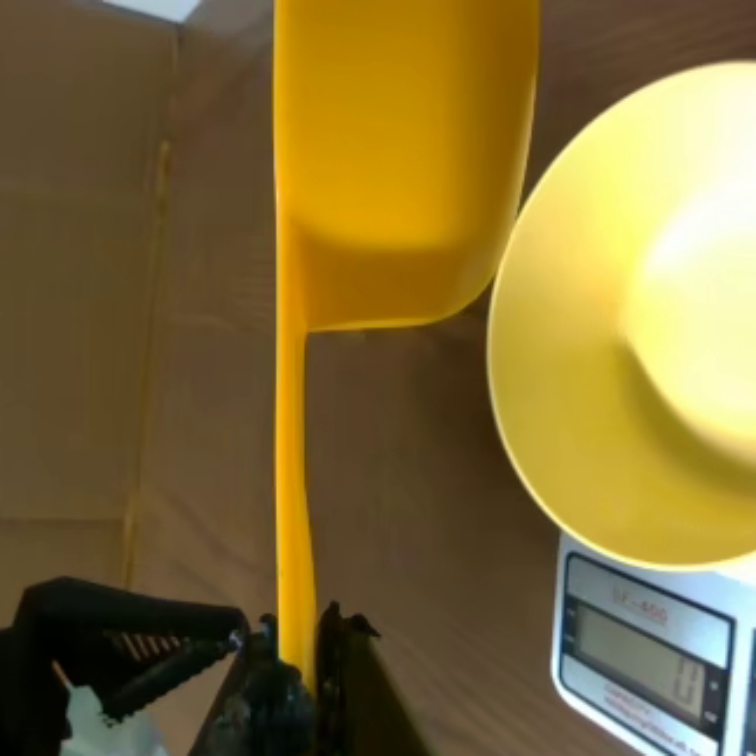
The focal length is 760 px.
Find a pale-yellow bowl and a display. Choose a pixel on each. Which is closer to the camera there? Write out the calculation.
Pale-yellow bowl: at (724, 289), depth ≈ 21.1 cm
Display: at (621, 647), depth ≈ 26.3 cm
Compare the depths: 21.1 < 26.3
Closer: pale-yellow bowl
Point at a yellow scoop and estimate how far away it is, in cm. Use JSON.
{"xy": [401, 165], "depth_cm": 10.6}
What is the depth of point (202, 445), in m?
0.74
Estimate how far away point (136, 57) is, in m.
0.88
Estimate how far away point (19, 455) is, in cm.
89.3
